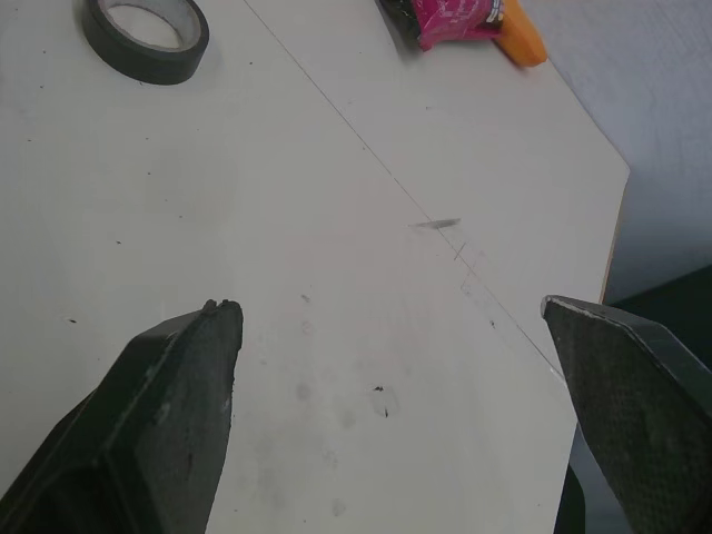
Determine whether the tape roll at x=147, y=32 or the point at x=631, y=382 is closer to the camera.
the point at x=631, y=382
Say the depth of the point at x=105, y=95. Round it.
around 19 centimetres
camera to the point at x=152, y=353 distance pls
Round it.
around 7 centimetres
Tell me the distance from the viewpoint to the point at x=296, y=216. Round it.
around 22 centimetres
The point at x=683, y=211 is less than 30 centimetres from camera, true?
nope
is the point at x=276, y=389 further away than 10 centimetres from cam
yep
